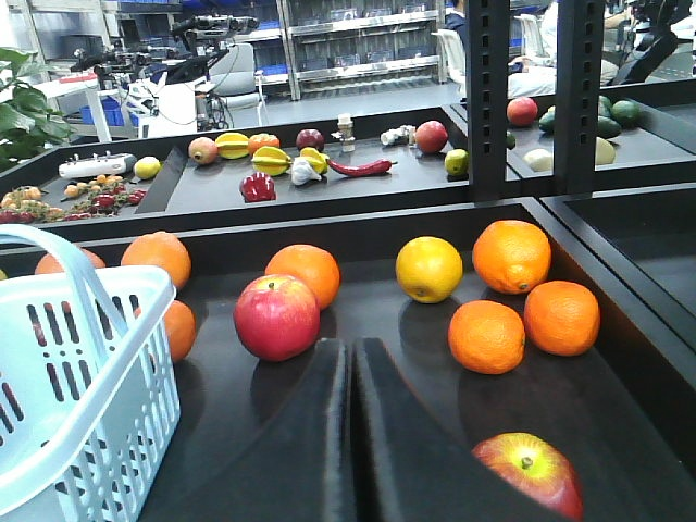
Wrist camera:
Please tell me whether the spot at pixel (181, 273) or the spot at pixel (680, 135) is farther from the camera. spot at pixel (680, 135)
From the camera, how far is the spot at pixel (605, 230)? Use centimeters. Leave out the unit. 80.2
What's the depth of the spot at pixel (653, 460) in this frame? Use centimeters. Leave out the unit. 42.4
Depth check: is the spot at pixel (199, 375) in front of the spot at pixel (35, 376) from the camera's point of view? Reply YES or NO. NO
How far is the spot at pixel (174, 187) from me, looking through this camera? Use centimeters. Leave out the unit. 134.9
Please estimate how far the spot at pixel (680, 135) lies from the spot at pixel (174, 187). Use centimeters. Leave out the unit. 116.8
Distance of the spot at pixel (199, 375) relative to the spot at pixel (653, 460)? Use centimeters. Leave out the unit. 44.2
